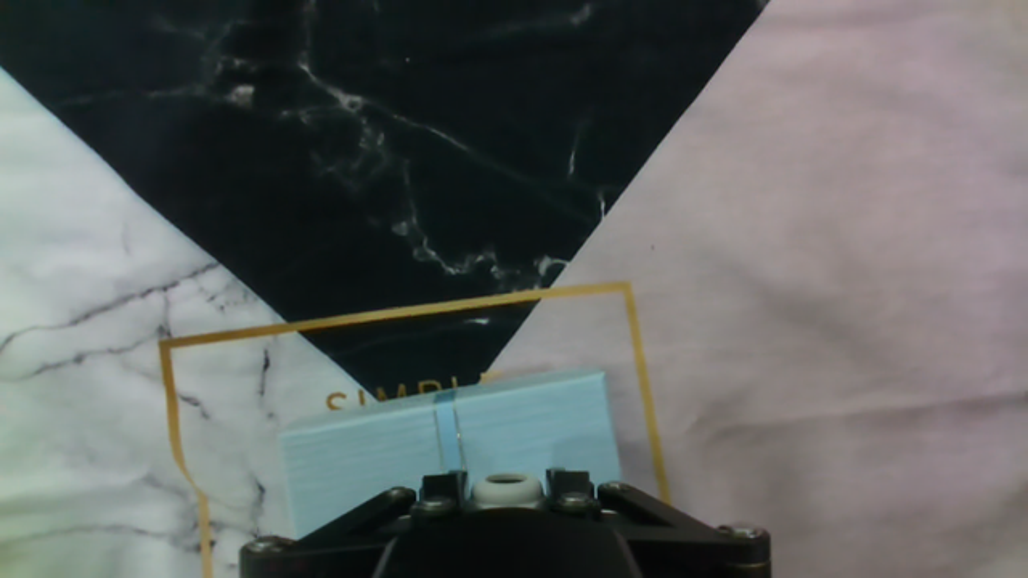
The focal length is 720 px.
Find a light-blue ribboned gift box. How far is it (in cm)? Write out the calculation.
Position in the image: (526, 424)
Edges: (286, 479), (611, 420)
Size in the image = sqrt((611 - 286)**2 + (479 - 420)**2) = 330 px
True size ~ 15.4 cm
Depth = focal length * true size / size in the image = 720 * 15.4 / 330 = 33.6 cm
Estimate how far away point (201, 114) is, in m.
0.395
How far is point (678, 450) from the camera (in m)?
0.406
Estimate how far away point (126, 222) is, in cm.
39.3
